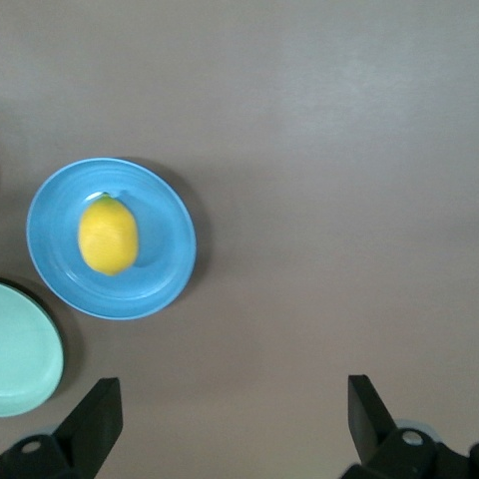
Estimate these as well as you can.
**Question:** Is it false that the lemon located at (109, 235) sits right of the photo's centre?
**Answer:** yes

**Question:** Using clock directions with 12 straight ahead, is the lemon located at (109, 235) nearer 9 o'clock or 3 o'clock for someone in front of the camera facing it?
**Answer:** 3 o'clock

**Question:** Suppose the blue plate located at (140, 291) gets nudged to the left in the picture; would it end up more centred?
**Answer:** no

